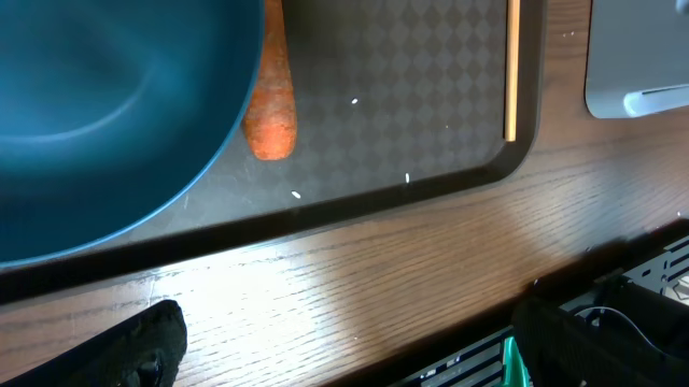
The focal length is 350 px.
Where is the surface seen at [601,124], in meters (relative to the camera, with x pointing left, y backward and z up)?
(-0.242, -0.330, 0.067)

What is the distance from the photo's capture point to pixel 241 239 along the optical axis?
21.0 cm

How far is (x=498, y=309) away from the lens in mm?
330

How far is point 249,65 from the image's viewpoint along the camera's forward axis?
0.499 feet

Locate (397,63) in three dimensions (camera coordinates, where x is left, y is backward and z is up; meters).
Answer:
(-0.033, -0.229, 0.086)

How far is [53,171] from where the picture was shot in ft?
0.537

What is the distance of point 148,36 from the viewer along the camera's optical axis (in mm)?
170

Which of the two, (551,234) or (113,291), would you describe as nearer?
(113,291)

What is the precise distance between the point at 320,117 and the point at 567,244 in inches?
11.48

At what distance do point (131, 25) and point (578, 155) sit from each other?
362mm

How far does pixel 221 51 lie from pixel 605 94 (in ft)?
1.020

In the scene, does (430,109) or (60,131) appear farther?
(430,109)

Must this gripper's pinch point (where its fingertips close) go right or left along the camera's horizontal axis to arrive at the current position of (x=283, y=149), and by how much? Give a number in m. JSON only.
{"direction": "left", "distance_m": 0.033}

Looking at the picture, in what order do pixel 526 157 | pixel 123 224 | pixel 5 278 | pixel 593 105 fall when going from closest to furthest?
pixel 123 224 → pixel 5 278 → pixel 526 157 → pixel 593 105

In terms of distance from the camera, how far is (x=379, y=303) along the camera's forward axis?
27.1cm

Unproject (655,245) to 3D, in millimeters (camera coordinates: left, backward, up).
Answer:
(-363, -408, -60)

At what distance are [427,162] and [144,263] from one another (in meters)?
0.193

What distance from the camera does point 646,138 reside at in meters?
0.365

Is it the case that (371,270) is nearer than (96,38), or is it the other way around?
(96,38)

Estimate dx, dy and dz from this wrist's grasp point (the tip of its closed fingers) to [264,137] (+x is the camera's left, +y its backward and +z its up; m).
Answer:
(0.042, -0.084, 0.063)

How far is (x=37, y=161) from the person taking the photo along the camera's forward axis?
0.162 m

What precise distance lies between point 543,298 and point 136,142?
37.3 cm

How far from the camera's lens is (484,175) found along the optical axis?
278 mm

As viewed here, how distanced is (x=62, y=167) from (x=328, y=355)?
0.206 m

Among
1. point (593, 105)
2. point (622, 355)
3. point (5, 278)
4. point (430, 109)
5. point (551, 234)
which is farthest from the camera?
point (551, 234)

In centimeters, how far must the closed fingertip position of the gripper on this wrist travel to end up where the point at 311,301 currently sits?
15.9

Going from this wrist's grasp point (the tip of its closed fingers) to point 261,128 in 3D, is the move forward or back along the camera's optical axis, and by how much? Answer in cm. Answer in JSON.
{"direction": "forward", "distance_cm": 8.2}
